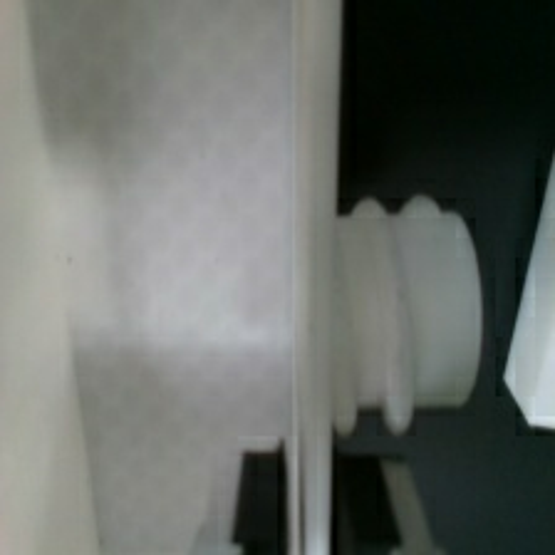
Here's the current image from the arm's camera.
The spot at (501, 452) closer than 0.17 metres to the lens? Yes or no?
yes

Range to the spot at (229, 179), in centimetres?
~9 centimetres

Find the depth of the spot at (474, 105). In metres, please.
~0.09 metres

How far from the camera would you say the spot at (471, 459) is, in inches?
~5 inches

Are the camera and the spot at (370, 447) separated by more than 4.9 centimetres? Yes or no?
yes

